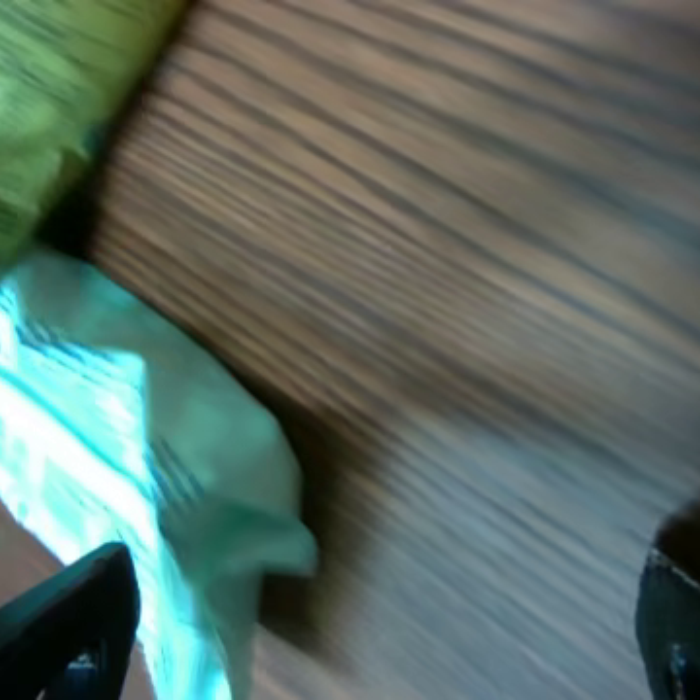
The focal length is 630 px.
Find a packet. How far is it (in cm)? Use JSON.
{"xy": [129, 448], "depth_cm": 11.2}
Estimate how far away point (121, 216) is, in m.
0.141
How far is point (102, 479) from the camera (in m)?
0.120
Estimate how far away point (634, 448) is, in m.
0.094
